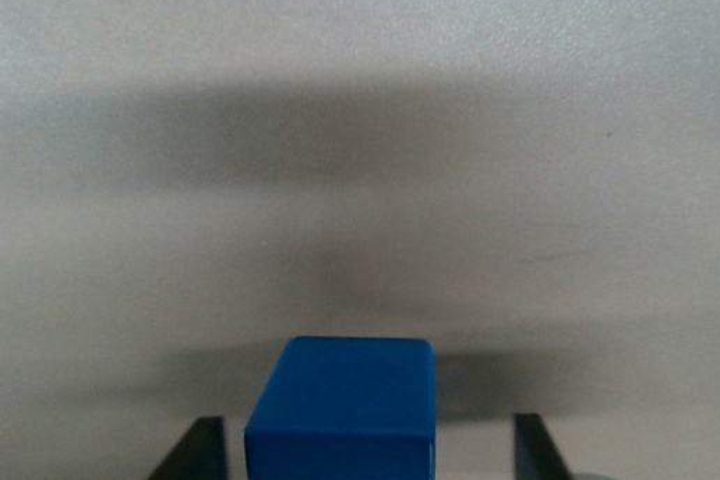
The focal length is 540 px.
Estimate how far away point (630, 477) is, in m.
0.191
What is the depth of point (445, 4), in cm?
14.8
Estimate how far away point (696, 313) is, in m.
0.172
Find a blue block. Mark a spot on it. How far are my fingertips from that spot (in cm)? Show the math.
Where the fingertips would meet: pixel (369, 427), depth ~ 16.4 cm
Blue block: pixel (341, 427), depth ~ 13.3 cm
Forward = object depth - fingertip depth = 13.3 - 16.4 = -3.1 cm
Right of the fingertips ~ -0.5 cm
Down from the fingertips ~ -1.1 cm
Total distance = sqrt(forward**2 + right**2 + down**2) = sqrt((-3.1)**2 + (-0.5)**2 + (-1.1)**2) = 3.3 cm
